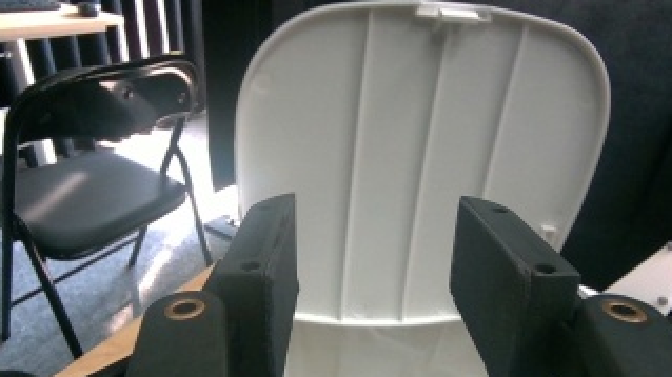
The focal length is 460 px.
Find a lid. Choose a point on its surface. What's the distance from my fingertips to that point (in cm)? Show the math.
Where the fingertips would meet: pixel (373, 249), depth ≈ 11.4 cm
Lid: pixel (420, 104), depth ≈ 19.6 cm
Ahead = object depth − fingertip depth = 19.6 − 11.4 = 8.2 cm
Right of the fingertips ≈ 2.7 cm
Down from the fingertips ≈ -5.7 cm
Distance = √(ahead² + right² + down²) = √(8.2² + 2.7² + (-5.7)²) = 10.3 cm
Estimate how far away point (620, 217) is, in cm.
123.7
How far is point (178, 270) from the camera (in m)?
1.565
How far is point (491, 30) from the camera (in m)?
0.185
